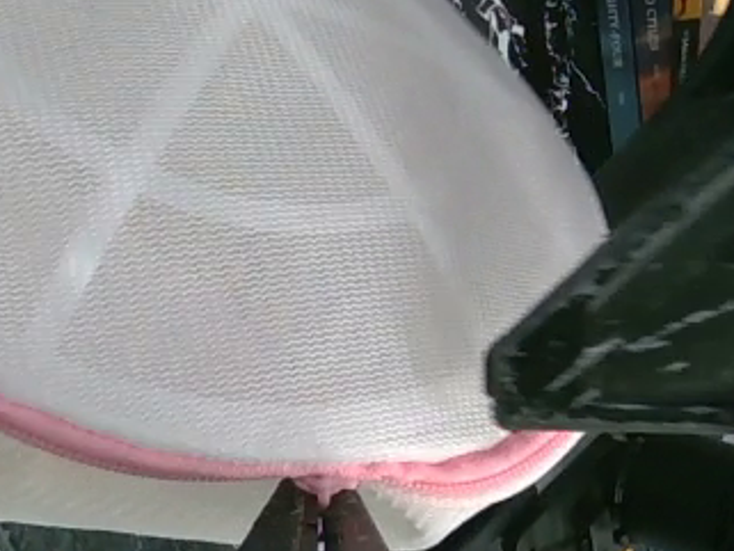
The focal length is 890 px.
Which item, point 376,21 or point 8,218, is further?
point 376,21

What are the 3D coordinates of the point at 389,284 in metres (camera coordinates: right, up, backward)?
(0.003, -0.002, -0.126)

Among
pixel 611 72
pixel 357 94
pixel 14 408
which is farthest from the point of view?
pixel 611 72

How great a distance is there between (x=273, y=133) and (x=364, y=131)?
0.014 meters

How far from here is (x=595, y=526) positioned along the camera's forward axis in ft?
1.448

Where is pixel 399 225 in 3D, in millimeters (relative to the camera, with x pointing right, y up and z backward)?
(4, 7, -129)

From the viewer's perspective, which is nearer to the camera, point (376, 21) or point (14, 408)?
point (14, 408)

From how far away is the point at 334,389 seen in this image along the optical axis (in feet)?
0.394

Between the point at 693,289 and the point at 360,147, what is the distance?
0.049 meters

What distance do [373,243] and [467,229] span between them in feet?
0.058

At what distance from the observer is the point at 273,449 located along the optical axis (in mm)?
118

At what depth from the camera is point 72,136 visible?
0.115m

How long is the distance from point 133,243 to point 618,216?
10.8cm

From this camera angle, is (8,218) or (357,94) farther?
(357,94)

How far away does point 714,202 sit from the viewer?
118 millimetres

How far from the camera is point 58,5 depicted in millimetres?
120

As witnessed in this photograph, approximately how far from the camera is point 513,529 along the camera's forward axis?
0.404 m

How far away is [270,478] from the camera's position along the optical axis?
0.121 meters

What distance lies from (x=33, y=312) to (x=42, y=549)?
168 millimetres

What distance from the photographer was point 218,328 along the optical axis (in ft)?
0.383

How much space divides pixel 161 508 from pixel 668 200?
80 mm

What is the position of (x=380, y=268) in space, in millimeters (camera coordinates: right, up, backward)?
(2, 1, -126)

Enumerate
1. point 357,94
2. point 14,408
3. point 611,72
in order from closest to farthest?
point 14,408
point 357,94
point 611,72
